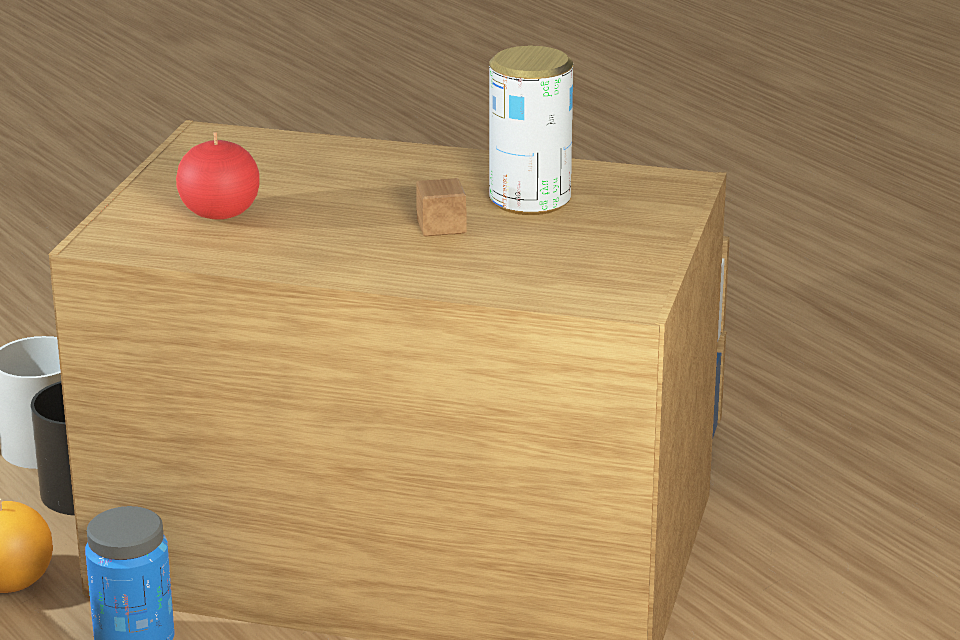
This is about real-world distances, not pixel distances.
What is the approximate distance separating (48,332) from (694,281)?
2.696 ft

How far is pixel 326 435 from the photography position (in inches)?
66.58

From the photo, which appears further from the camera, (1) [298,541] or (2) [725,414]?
(2) [725,414]

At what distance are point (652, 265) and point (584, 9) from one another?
1551mm

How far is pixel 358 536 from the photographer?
1.726 meters

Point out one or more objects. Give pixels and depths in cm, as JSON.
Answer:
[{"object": "can", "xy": [530, 129], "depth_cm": 171.4}]

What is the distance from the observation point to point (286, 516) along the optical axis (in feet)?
5.692

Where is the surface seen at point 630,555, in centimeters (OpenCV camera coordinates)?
(11.5, 17.9, 166.9)

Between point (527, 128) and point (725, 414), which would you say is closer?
point (527, 128)

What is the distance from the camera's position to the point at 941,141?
2713mm

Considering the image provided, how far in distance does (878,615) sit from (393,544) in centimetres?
40.8

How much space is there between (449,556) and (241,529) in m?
0.172

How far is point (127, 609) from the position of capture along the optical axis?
1715 mm

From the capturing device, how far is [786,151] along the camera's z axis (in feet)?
8.811

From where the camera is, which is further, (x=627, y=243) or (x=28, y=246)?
(x=28, y=246)

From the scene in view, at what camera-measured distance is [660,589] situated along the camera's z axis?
5.639 ft

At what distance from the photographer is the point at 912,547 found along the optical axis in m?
1.890

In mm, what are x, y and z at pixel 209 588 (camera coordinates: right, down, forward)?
(-221, 219, 1787)
